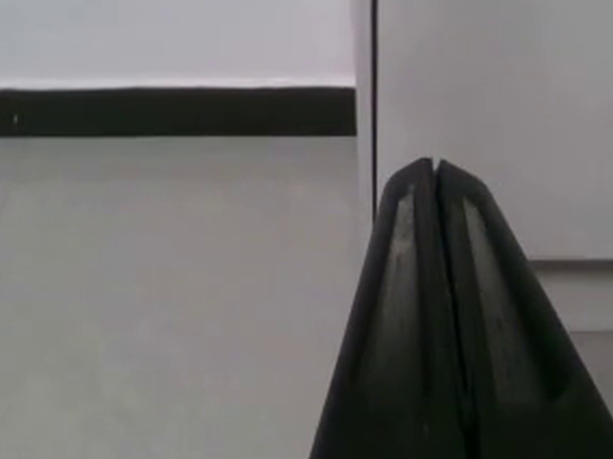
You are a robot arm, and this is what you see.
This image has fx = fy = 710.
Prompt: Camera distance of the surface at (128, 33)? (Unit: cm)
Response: Maybe 77.8 cm.

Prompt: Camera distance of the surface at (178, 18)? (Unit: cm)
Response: Maybe 76.0 cm.

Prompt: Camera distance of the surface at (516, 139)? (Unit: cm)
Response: Maybe 48.1 cm.

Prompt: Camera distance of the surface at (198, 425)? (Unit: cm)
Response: Maybe 69.4 cm.

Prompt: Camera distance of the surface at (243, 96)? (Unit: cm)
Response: Maybe 83.2 cm.

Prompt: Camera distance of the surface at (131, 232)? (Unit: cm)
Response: Maybe 81.8 cm.

